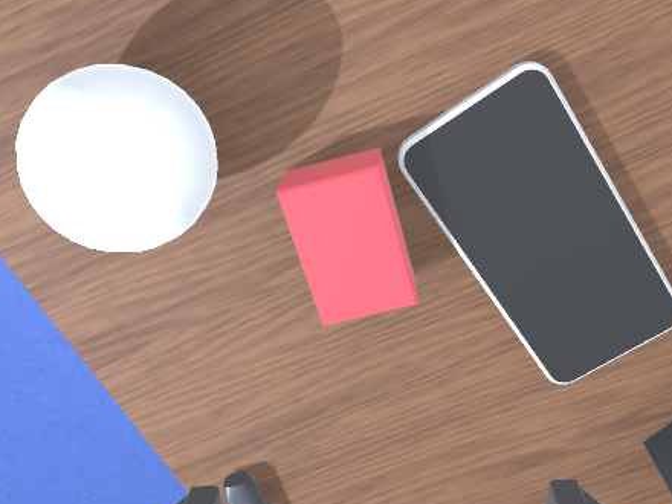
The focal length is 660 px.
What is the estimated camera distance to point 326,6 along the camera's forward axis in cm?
25.0

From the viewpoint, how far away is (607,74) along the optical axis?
0.254 m

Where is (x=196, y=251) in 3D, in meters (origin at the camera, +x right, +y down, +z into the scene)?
(-0.061, 0.000, 0.296)

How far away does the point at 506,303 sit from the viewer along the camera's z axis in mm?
290

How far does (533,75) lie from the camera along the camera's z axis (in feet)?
0.814

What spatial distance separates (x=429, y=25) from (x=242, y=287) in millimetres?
139

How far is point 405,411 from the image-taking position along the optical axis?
32.8 cm

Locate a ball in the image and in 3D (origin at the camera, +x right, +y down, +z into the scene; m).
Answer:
(116, 158), at (-0.068, -0.029, 0.213)

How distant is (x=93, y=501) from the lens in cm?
133.5

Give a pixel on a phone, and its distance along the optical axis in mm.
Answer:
[541, 223], 273 mm

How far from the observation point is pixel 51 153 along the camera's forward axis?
0.214 meters

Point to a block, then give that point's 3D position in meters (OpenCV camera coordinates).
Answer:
(348, 235), at (0.005, -0.006, 0.260)

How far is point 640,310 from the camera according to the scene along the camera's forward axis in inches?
11.35

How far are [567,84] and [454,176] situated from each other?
0.189 feet

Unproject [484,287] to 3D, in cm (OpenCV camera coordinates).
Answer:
(6.6, 1.6, 28.9)
